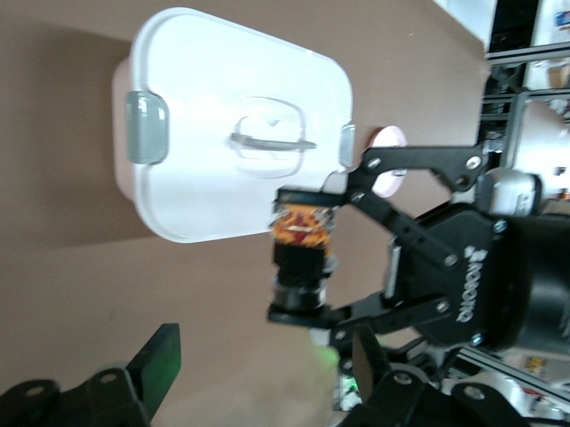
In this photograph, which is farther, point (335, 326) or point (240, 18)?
point (240, 18)

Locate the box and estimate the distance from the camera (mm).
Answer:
(197,107), 352 mm

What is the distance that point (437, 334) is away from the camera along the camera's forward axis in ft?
0.592

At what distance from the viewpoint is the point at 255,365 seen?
710mm

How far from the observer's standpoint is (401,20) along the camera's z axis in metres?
0.851

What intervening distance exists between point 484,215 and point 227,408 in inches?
26.40

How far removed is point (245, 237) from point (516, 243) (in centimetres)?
50.1

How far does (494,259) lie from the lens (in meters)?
0.170

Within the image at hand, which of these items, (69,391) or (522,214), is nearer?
(69,391)

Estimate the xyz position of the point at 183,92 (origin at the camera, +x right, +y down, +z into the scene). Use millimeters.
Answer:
(-102, -123, 338)

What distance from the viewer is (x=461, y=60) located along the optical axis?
3.732 feet

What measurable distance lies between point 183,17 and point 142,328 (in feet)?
1.403

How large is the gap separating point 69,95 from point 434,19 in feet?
3.164

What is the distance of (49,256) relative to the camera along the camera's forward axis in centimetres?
41.9

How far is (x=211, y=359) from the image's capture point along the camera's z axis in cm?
62.7

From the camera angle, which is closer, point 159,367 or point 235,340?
point 159,367

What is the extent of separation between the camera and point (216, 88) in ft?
1.189

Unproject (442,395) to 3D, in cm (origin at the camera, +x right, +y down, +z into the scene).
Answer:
(4.9, 5.7, 10.9)

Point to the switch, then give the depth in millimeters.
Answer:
(303, 227), 169 millimeters
